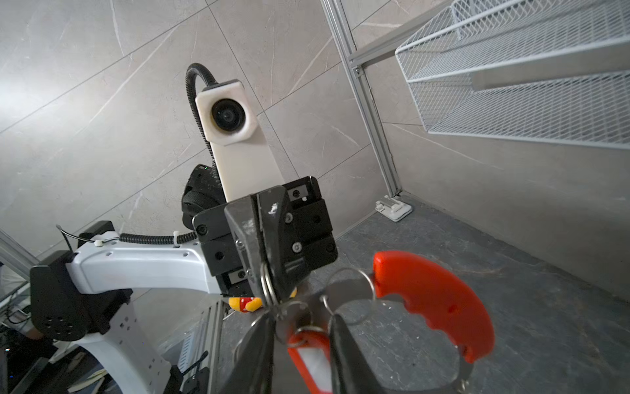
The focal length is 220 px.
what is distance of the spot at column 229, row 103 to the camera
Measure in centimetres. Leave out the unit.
14.5
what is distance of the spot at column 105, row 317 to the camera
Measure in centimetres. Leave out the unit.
31.5
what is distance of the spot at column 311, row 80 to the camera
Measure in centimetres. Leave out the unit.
63.9
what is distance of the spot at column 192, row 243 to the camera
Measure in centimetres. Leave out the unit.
29.7
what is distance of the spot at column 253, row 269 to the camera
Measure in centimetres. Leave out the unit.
10.6
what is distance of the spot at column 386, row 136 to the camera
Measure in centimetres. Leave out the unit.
71.0
